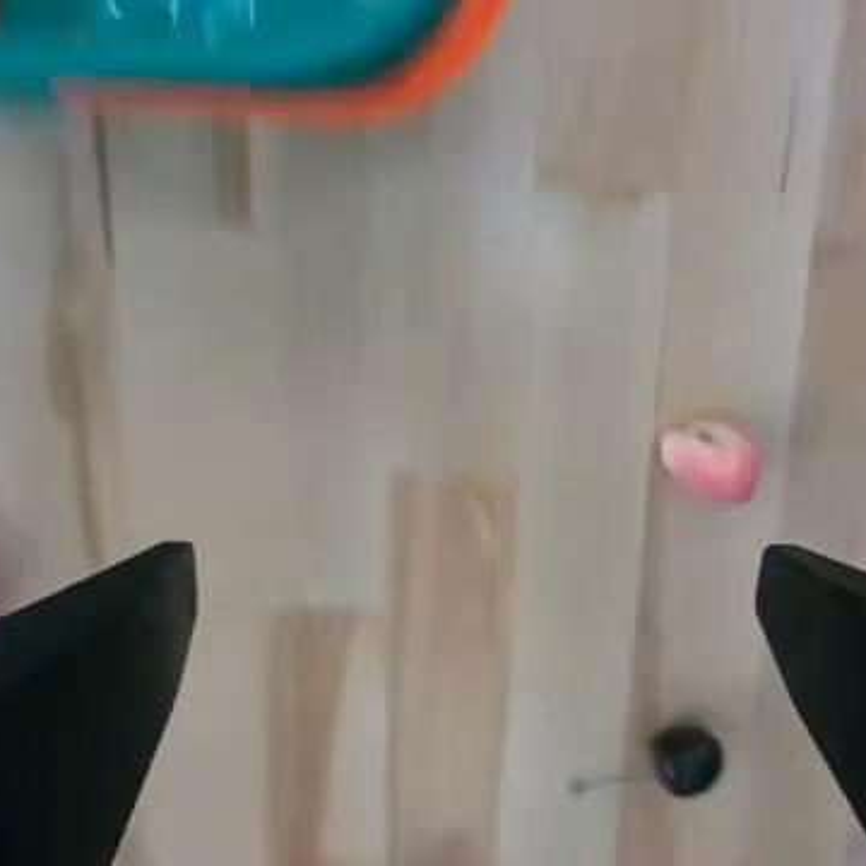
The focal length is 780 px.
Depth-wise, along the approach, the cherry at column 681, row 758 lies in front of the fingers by 12.5 cm.
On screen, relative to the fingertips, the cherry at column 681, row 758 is lower.
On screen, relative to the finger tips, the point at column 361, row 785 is lower.
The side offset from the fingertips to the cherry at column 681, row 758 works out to 8.6 cm right.
